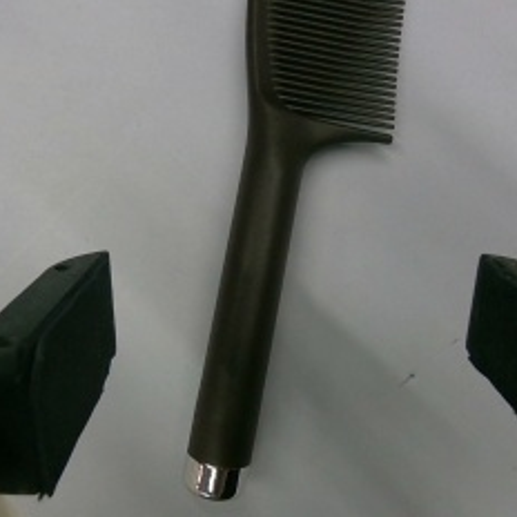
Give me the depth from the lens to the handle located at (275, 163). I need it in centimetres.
14.9
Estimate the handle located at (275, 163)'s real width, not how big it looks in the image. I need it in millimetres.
18
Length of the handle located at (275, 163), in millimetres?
98
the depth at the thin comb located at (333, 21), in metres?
0.156
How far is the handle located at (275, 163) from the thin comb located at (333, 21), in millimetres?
52
